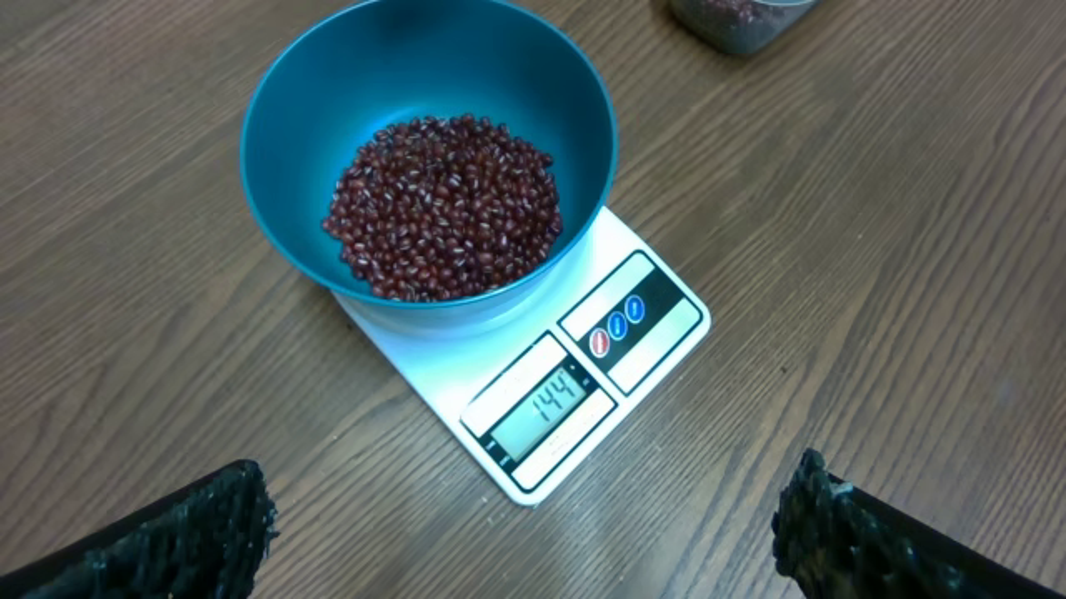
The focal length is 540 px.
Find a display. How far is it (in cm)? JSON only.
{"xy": [550, 401], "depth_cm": 28.9}
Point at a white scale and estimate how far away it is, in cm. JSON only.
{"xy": [530, 376], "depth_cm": 29.1}
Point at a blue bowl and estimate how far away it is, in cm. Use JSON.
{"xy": [405, 59], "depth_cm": 29.3}
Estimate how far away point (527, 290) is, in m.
0.243
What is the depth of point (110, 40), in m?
0.381
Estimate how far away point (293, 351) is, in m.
0.309
